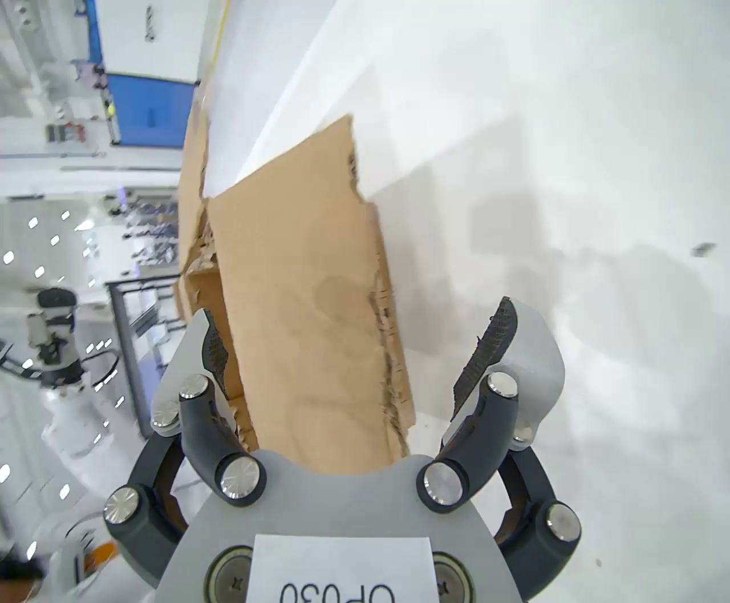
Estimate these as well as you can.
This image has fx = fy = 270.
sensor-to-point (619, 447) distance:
5.7 inches
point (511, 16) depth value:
6.0 inches
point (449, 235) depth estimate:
8.7 inches
